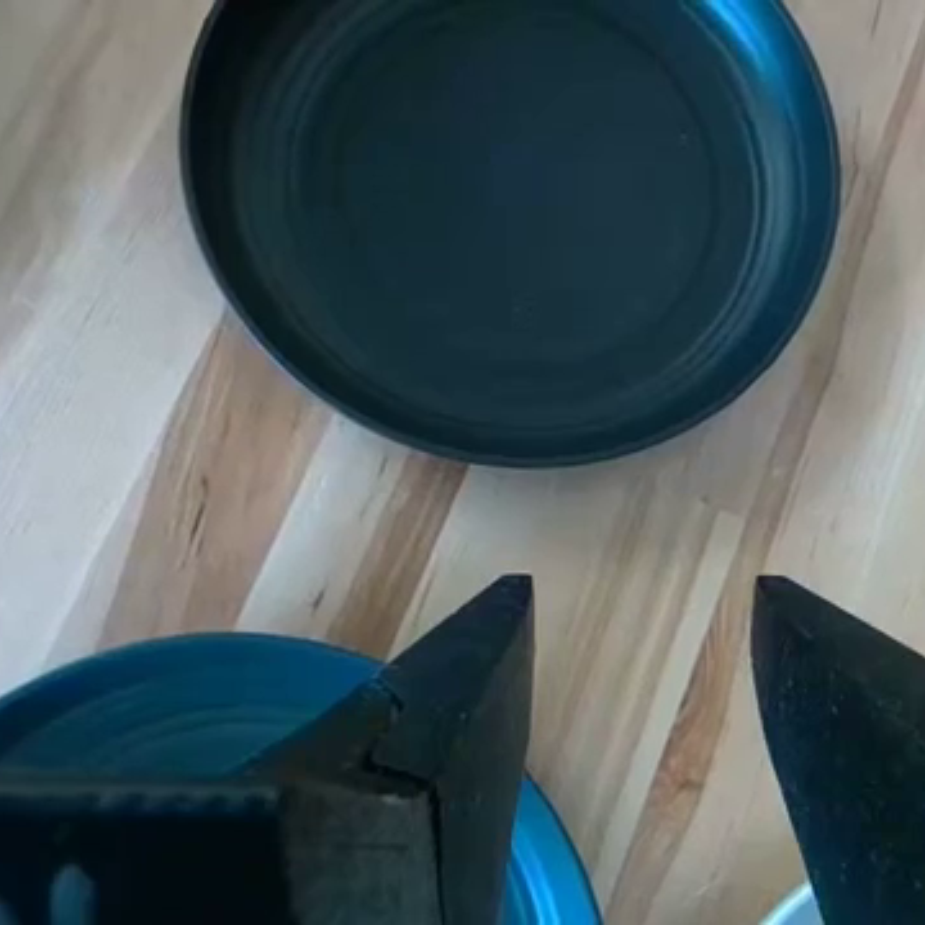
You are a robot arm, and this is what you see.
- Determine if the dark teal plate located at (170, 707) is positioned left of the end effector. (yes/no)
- yes
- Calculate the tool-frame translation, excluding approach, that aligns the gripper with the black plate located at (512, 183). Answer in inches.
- 1.3 in left and 2.0 in up
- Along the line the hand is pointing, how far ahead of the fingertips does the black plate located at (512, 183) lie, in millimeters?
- 188 mm
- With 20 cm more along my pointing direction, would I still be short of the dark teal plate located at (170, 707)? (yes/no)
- no
